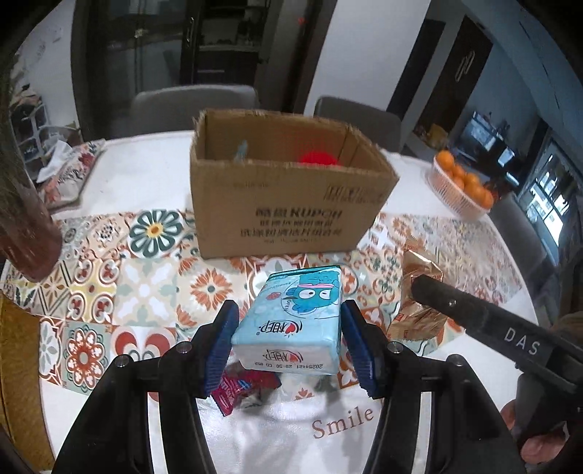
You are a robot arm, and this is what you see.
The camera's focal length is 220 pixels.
I'd like the distance from the camera to pixel <230, 127>. Give it in m. Just the number.
0.276
Camera distance of the light blue tissue pack at <292, 321> (m)? Just the number.
0.097
Say how far the light blue tissue pack at <292, 321> is from the biscuit packet at <418, 316>. Give it in m. Just the number.
0.101
Check which of the open cardboard box at <288, 190> and the biscuit packet at <418, 316> is farther from the camera.
open cardboard box
Could you check which is nearer to the camera, pixel <252, 103> or pixel <189, 77>?
pixel <252, 103>
Is the gap between the camera and pixel <361, 225> smaller than 0.5 m? Answer yes or no.
Yes
Is the camera more than 0.04 m away from pixel <288, 330>? Answer yes or no.
Yes
From the camera's point of view, is pixel <152, 283> more than 0.2 m away? Answer yes or no.
Yes
